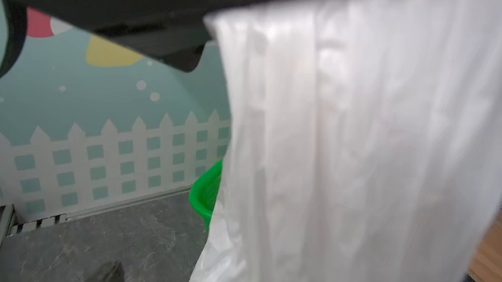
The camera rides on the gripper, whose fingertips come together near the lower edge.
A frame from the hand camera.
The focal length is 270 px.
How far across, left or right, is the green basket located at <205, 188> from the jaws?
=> Left by 0.061 m
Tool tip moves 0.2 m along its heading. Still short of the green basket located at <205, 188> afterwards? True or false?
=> True
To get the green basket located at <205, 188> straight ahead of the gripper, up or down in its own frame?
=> Down
